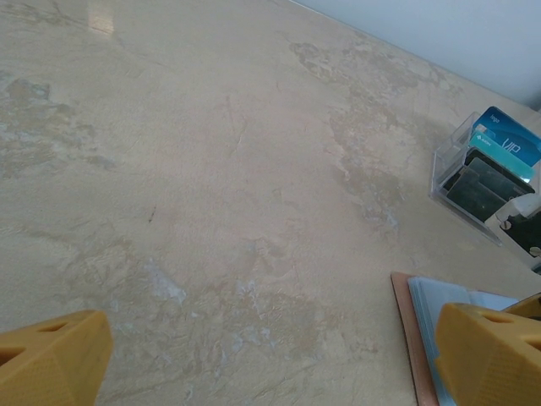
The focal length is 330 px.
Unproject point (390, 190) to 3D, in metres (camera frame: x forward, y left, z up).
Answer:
(0.351, -0.131, 0.011)

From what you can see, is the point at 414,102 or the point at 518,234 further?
the point at 414,102

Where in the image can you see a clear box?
(450, 169)

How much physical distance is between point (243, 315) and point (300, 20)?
45.6cm

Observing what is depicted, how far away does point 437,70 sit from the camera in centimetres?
62.7

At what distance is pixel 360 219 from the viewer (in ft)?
1.010

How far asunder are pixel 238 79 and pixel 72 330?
12.56 inches

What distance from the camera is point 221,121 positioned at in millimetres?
306

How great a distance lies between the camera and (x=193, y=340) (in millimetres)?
192

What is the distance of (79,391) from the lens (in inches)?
3.19

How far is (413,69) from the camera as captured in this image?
57.5 cm

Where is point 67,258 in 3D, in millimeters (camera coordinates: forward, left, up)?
(189, 116, -33)

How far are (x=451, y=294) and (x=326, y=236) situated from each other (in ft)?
0.396

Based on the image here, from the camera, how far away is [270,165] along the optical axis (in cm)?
29.9

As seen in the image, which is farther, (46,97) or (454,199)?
(454,199)

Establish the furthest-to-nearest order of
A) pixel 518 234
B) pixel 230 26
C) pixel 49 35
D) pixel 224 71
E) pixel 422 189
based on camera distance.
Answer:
1. pixel 230 26
2. pixel 422 189
3. pixel 224 71
4. pixel 49 35
5. pixel 518 234

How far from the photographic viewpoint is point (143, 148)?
0.253 meters

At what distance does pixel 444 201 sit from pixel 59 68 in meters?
0.406
